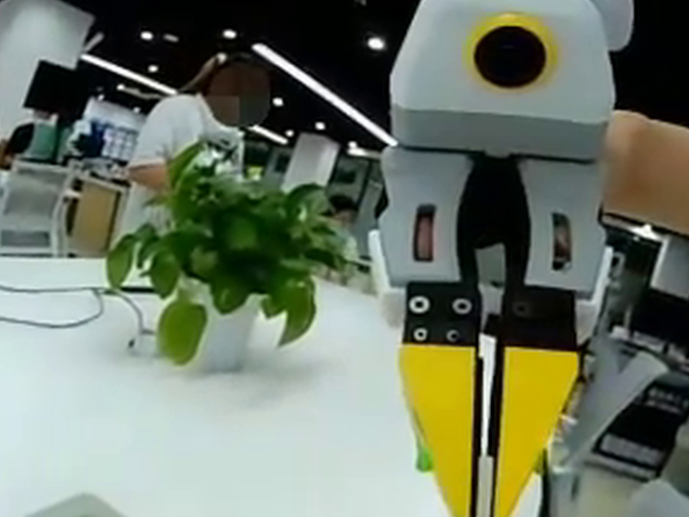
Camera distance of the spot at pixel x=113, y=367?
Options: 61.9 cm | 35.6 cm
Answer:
61.9 cm
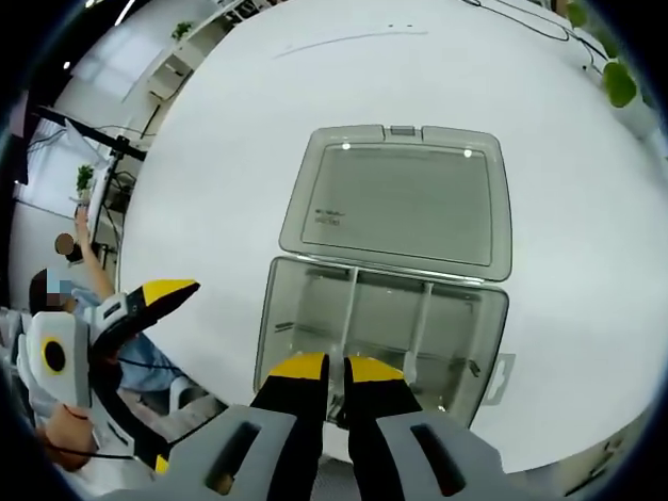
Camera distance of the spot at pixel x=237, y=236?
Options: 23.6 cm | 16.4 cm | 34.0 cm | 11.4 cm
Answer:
23.6 cm
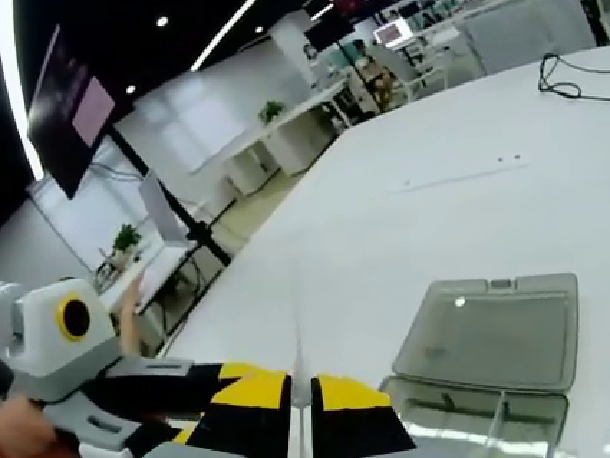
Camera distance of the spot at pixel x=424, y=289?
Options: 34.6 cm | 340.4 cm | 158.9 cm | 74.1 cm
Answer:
34.6 cm
